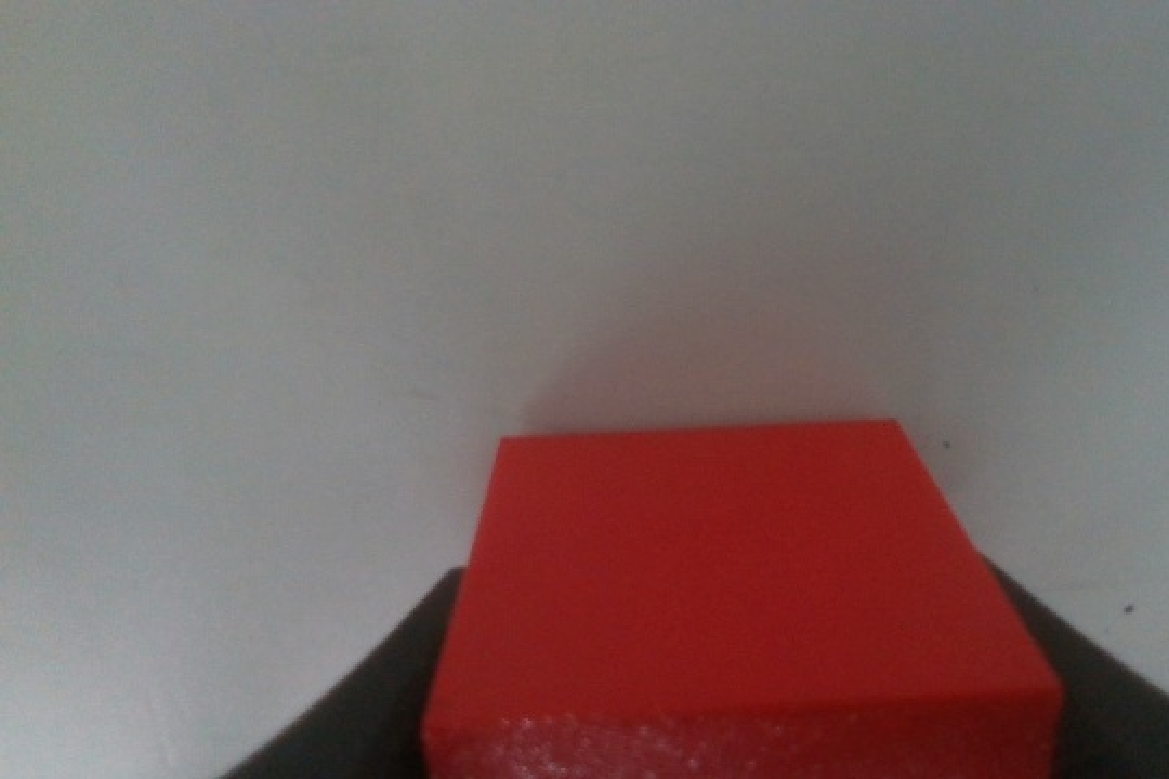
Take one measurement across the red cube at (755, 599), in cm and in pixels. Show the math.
Physical size: about 4.9 cm
Edges: (460, 599), (1005, 599)
Size in pixels = 1005 - 460 = 545 px
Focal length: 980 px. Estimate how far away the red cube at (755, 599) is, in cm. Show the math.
Distance from the camera = focal length * physical size / size in pixels = 980 * 4.9 / 545 = 8.8 cm
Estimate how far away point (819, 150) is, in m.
0.11
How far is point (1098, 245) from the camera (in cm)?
11.6
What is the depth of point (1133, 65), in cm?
10.8
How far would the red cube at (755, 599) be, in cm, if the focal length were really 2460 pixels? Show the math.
Distance from the camera = focal length * physical size / size in pixels = 2460 * 4.9 / 545 = 22.1 cm
